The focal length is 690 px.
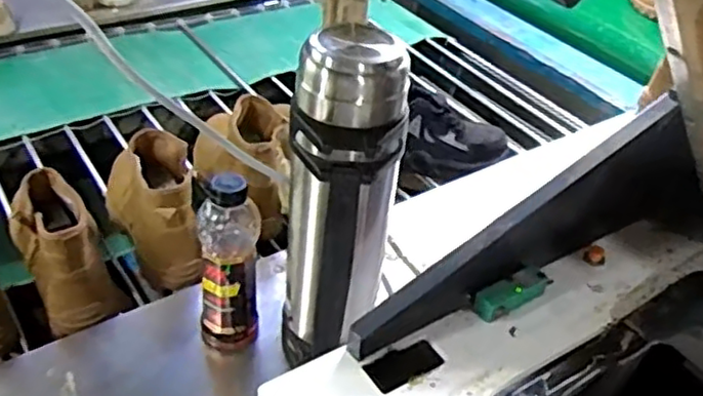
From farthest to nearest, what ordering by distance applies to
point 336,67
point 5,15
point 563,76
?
point 563,76 > point 5,15 > point 336,67

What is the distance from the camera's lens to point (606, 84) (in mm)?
1386

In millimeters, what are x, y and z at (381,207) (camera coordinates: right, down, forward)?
(30, 10, 692)

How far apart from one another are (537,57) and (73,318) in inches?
41.68

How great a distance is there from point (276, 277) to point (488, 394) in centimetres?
35.1

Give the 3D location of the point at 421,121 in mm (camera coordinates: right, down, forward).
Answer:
(114, -124, 1119)

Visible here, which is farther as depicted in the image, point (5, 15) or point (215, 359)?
point (5, 15)

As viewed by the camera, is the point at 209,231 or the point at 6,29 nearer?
the point at 209,231

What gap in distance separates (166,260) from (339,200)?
1.084ft

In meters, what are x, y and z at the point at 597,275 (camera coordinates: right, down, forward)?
(0.274, 0.086, 0.765)

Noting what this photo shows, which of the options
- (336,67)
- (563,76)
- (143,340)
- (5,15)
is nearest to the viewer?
(336,67)

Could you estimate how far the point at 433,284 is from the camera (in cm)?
65.5

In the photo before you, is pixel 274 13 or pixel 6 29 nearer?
pixel 6 29

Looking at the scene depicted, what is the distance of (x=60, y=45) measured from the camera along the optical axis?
1.285 metres

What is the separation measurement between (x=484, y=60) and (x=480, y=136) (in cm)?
49.0

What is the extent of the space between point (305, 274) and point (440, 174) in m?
0.477

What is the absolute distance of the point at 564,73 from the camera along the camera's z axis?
4.643 ft

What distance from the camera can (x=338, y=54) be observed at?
2.003 ft

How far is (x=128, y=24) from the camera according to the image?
137.7cm

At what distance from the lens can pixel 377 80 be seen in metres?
0.599

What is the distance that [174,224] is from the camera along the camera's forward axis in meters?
0.836

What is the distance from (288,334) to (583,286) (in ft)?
1.113

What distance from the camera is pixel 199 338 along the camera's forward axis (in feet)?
2.686
